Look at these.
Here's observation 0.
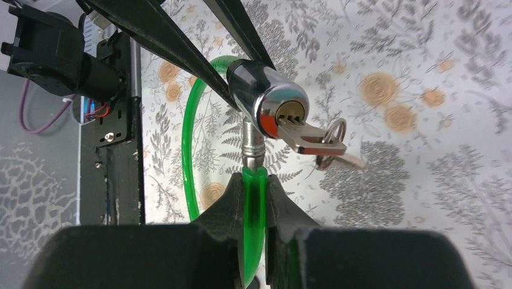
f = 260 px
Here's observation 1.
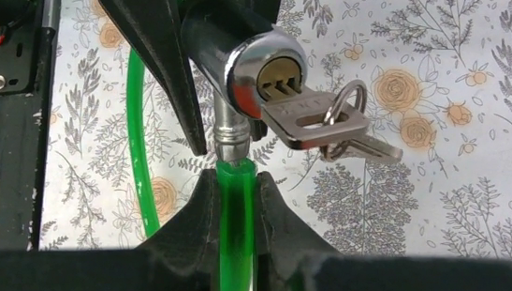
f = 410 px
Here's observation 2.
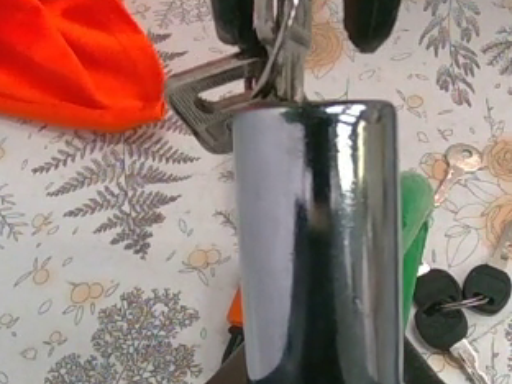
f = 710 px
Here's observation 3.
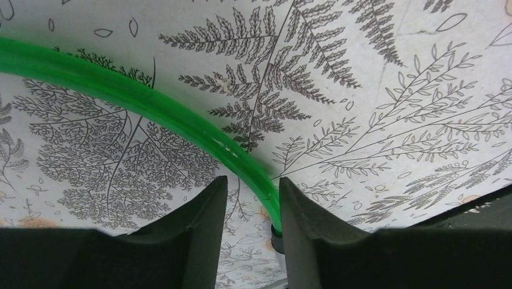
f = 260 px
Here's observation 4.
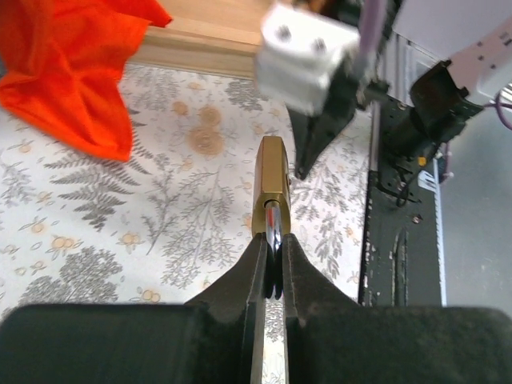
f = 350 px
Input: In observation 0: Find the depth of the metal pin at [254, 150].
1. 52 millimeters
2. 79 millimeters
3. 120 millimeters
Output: 3
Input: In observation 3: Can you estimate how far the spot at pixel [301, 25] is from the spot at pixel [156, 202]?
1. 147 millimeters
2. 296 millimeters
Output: 1
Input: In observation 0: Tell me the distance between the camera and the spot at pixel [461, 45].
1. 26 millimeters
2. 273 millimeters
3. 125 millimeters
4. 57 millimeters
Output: 2
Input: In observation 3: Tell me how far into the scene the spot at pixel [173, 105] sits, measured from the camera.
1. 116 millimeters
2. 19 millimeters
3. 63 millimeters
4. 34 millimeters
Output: 1
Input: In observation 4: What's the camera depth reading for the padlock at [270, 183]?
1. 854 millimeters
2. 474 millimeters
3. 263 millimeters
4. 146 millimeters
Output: 4
